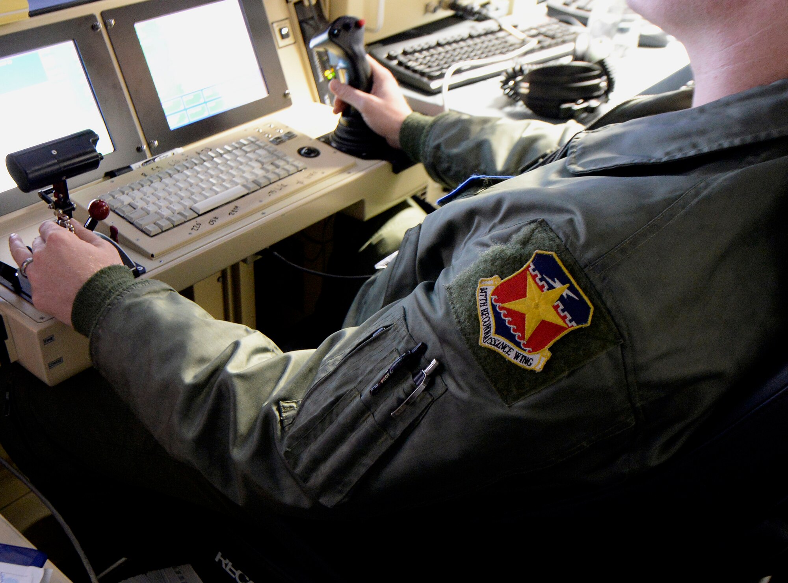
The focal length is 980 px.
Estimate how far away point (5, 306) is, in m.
1.132
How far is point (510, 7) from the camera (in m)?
1.966
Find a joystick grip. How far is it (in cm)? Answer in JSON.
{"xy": [354, 76], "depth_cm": 148.5}
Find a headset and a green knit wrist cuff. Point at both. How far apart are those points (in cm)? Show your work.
Headset: at (563, 82), depth ≈ 155.3 cm
Green knit wrist cuff: at (98, 296), depth ≈ 109.4 cm
Offset across the image ≈ 68.4 cm
Depth offset = 155.3 − 109.4 = 45.9 cm
Total distance = √(offset across the image² + depth offset²) = √(68.4² + 45.9²) = 82.4 cm
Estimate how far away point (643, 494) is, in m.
0.933
